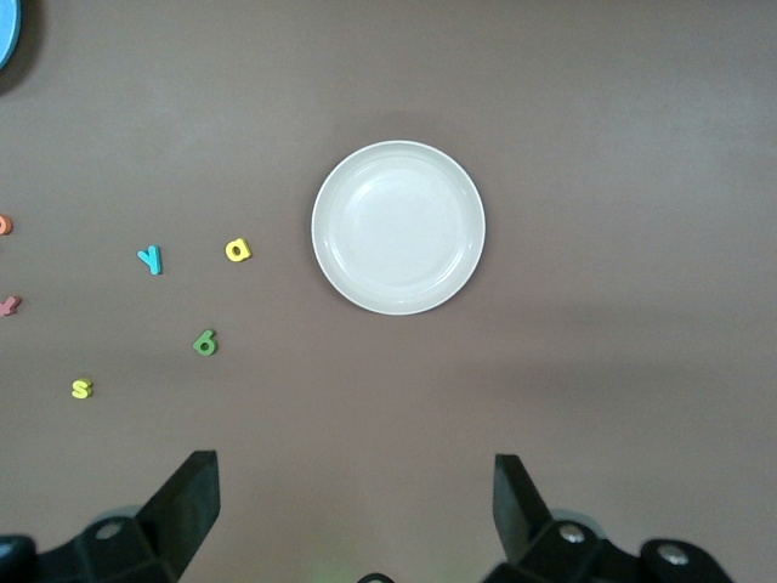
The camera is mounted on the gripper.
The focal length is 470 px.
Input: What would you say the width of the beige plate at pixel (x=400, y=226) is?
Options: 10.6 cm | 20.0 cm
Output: 20.0 cm
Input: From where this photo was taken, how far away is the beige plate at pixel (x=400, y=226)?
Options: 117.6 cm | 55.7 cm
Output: 55.7 cm
